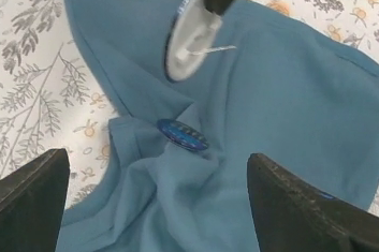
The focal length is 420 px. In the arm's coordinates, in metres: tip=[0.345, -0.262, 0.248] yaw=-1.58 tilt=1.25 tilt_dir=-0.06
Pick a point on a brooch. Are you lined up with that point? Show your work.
Brooch: at (189, 42)
Spot straight below the gripper: (124, 222)
Gap right in the image ≈ 0.013 m
Gap up in the image ≈ 0.047 m
Image right, in the arm's axes = (cos(yaw), sin(yaw)) = (cos(-1.58), sin(-1.58)) = (-0.009, -1.000)
Image up, in the arm's axes = (-sin(yaw), cos(yaw)) = (1.000, -0.009)
Move = gap right × image right + gap up × image up = 0.013 × (-0.009, -1.000) + 0.047 × (1.000, -0.009) = (0.047, -0.013) m
Goal = tip + move = (0.345, -0.262) + (0.047, -0.013) = (0.392, -0.275) m
Distance to move = √(0.047² + (-0.013)²) = 0.049 m
Lined up (within 0.02 m)? 0.049 ≥ 0.02, so no
